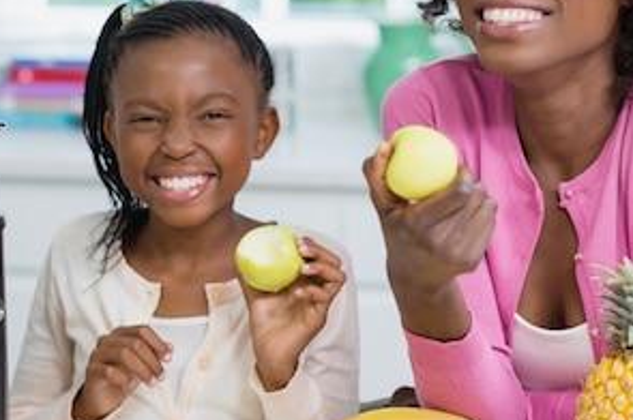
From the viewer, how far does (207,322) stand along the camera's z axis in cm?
230

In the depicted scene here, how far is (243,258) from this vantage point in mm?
1981

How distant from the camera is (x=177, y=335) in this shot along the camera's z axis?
2.30 meters

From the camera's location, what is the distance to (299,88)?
3.83m

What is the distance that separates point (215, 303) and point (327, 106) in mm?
1567

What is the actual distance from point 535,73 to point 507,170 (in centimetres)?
14

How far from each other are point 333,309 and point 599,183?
316 mm

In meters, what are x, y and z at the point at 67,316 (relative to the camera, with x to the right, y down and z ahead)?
(-0.28, 0.12, 2.36)

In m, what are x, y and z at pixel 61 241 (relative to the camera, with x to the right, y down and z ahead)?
(-0.30, 0.04, 2.40)

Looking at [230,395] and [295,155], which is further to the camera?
[295,155]

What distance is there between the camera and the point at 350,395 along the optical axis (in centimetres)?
225

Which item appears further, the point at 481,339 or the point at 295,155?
the point at 295,155

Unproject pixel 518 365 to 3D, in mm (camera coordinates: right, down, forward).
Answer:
(217, 167, 2239)

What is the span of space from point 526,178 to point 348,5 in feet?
5.53

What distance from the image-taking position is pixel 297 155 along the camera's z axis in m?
3.41

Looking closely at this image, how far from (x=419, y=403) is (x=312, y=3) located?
1815mm

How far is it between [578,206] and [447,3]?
1.08 ft

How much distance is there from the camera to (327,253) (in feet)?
6.75

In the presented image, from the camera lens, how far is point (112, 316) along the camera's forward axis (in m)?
2.32

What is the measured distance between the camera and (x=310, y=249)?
2.05 meters

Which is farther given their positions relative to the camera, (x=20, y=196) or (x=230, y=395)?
(x=20, y=196)
